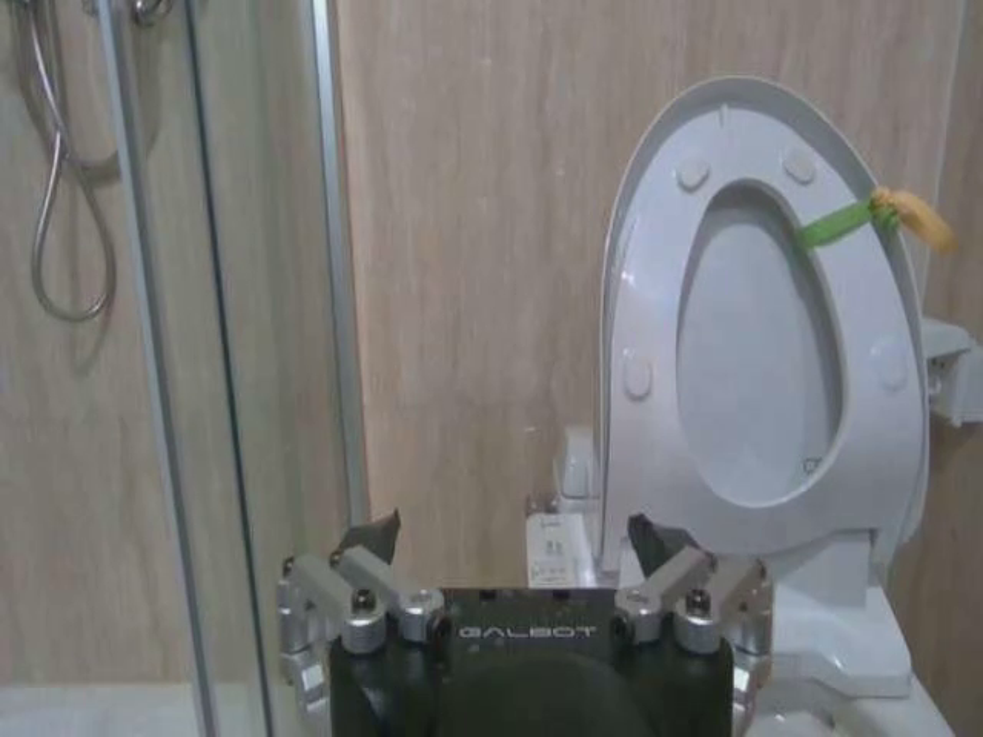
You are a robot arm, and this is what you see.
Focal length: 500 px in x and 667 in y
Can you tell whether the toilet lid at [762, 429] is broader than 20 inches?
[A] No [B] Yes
A
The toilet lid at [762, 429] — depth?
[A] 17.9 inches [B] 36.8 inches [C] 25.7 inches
C
